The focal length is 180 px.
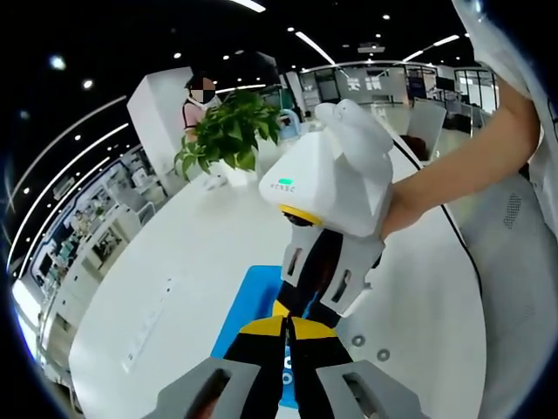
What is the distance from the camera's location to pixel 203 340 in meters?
0.235

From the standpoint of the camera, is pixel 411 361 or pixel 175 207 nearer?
pixel 411 361

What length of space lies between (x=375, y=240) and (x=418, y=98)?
19.581ft

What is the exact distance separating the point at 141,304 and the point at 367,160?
533 mm

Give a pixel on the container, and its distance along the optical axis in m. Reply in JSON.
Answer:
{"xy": [248, 301], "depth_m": 0.241}

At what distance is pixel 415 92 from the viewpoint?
3371 mm

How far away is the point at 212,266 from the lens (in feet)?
1.205

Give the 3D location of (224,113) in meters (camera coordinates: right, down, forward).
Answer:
(-0.209, -0.362, 0.483)

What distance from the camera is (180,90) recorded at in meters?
2.056

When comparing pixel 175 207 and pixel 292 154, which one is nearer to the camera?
pixel 292 154

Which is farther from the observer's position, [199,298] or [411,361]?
[199,298]

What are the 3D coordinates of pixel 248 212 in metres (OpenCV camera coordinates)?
(-0.111, -0.039, 0.493)

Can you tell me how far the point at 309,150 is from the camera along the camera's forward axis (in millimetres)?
93

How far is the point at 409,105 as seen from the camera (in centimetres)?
402.1

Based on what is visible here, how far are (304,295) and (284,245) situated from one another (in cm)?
19.9

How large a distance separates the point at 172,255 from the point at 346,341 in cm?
48.8

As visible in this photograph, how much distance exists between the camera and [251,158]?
21.01 inches

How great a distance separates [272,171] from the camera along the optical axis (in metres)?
0.105
